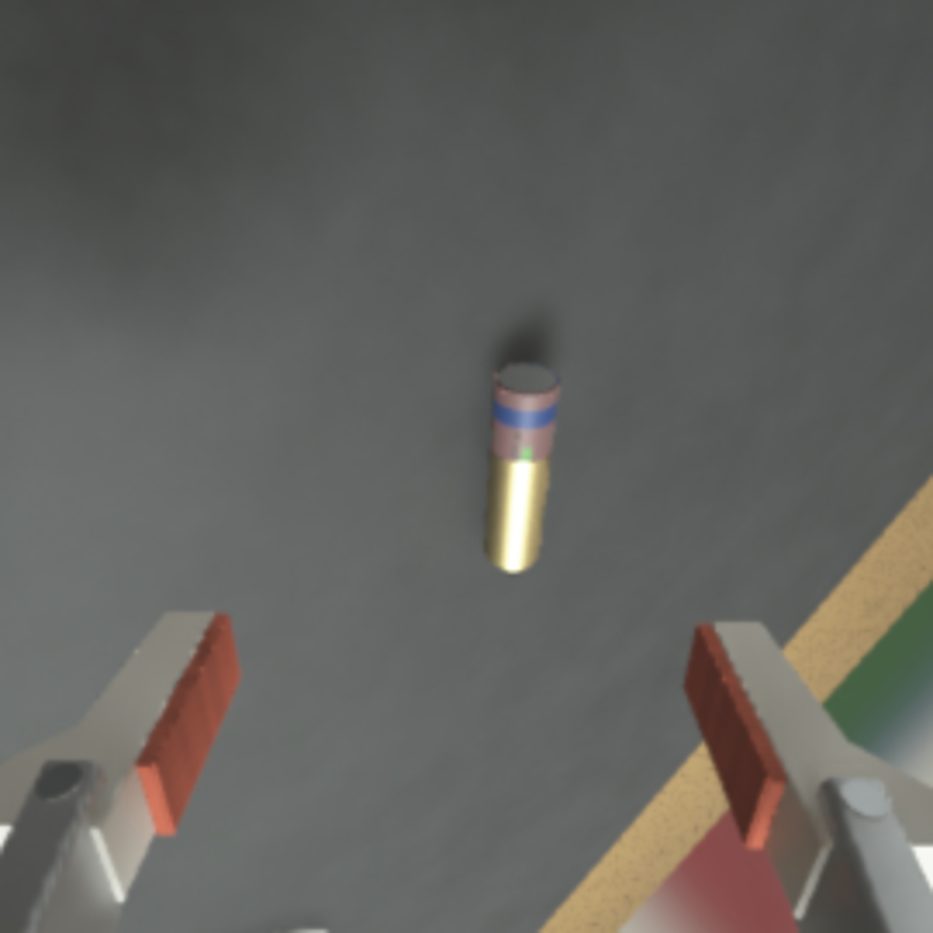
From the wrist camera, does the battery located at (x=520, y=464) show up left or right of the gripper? That's right.
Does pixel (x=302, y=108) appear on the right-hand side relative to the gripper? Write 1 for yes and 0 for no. 0
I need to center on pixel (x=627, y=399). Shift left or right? Right, no doubt.
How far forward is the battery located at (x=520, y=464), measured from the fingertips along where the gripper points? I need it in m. Looks like 0.090 m.
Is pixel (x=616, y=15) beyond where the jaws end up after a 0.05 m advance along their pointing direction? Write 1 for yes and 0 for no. 1
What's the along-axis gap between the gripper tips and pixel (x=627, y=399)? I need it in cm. 13.5 cm.
